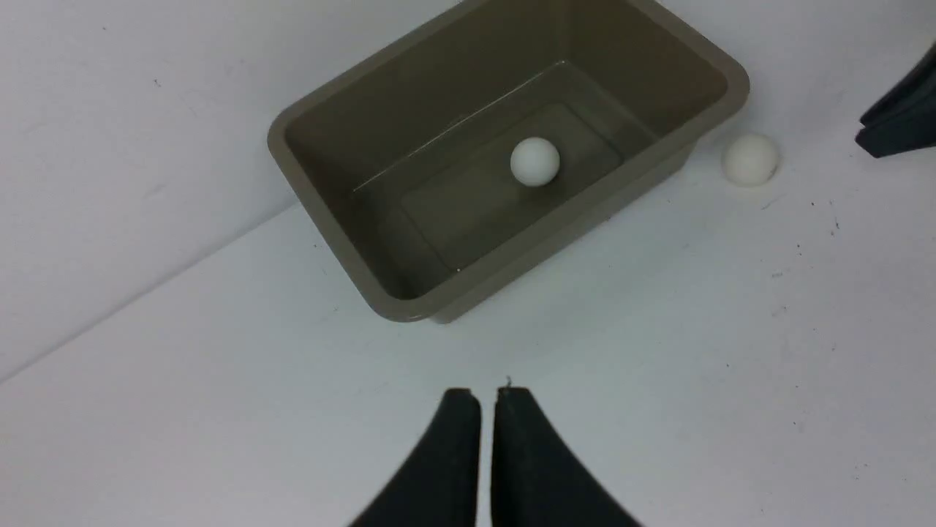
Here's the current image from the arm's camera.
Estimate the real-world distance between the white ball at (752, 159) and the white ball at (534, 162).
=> approximately 6.5 in
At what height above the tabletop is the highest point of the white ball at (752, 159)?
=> approximately 1.0 in
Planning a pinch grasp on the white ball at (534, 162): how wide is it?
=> approximately 1.5 in
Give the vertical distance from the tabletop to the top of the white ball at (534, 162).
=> approximately 1.6 in
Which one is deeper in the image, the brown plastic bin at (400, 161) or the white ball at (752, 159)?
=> the brown plastic bin
